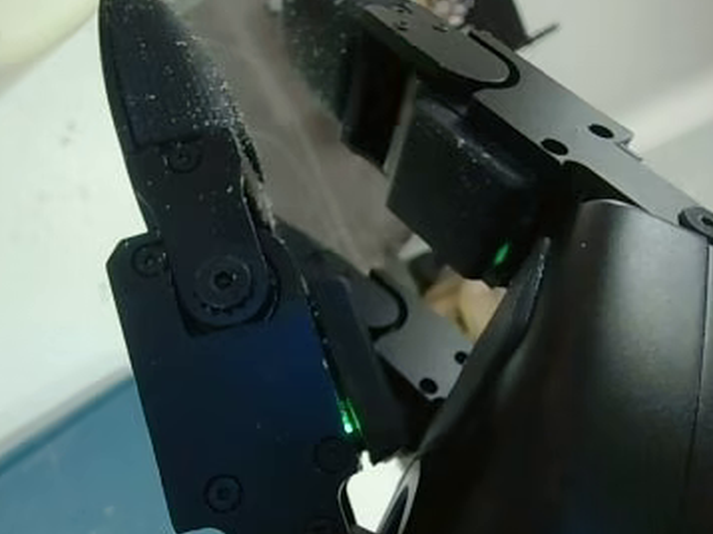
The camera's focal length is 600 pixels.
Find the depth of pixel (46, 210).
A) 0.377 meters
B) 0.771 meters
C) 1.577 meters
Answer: A
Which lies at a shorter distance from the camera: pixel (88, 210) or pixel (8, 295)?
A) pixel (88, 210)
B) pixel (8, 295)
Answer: B
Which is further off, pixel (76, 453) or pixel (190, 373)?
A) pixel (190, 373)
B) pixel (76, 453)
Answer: B
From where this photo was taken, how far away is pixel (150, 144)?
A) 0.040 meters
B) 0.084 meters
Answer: B
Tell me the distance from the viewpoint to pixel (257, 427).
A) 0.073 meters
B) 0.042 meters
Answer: A
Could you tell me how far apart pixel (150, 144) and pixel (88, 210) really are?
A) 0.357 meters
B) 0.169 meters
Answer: A
